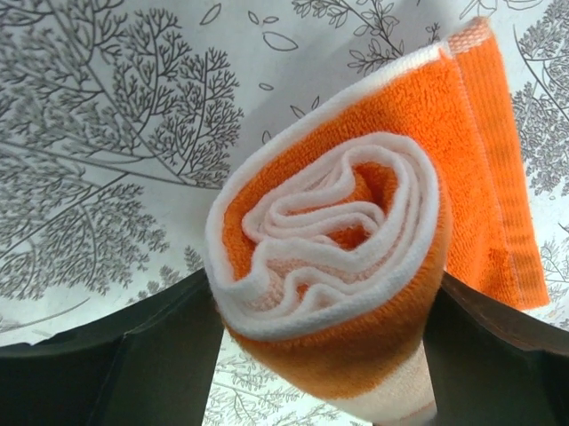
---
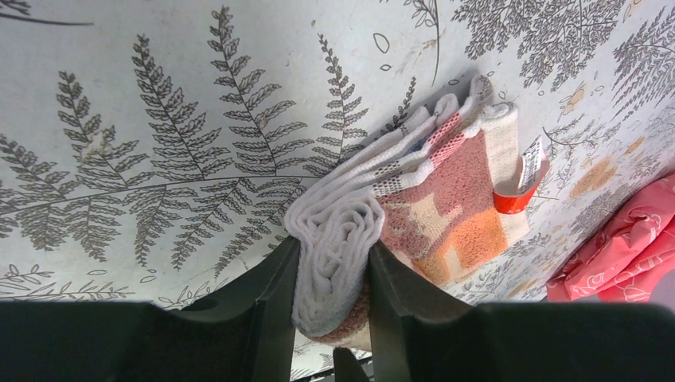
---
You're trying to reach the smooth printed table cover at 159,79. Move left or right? left
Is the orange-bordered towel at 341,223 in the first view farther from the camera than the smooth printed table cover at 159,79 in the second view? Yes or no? yes
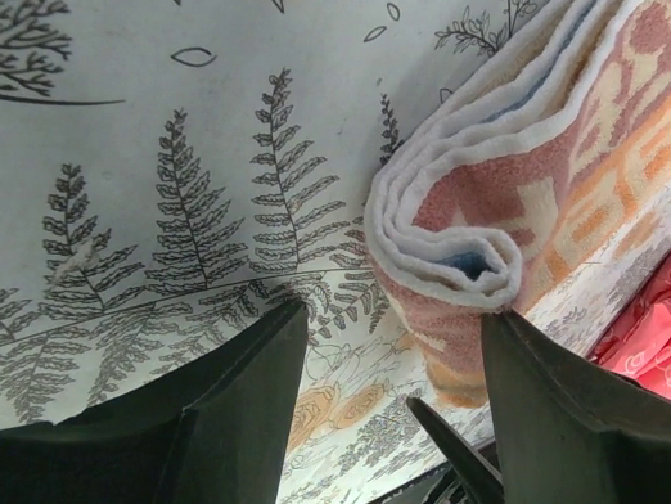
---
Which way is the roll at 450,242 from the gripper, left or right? right
